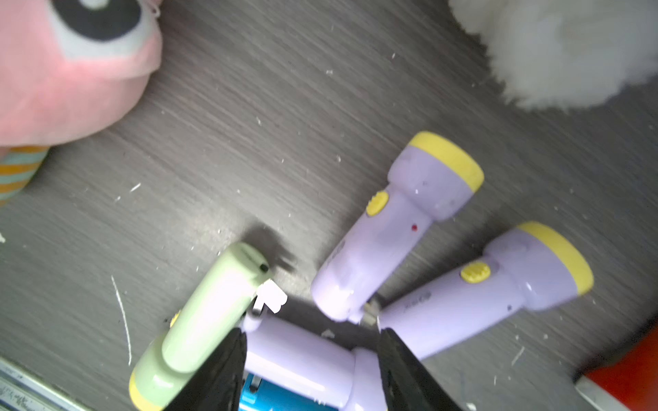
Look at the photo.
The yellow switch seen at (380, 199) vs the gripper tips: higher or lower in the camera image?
Higher
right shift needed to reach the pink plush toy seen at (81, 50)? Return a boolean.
False
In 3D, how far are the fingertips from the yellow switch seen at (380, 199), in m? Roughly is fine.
0.08m
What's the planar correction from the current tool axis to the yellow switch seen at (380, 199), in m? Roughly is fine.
Right by 0.04m / up by 0.03m
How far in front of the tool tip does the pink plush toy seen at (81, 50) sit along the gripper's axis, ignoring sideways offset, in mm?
46mm
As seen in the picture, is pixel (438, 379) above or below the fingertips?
Below
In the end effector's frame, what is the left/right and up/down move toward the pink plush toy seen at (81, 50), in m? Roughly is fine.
Left by 0.10m / up by 0.10m
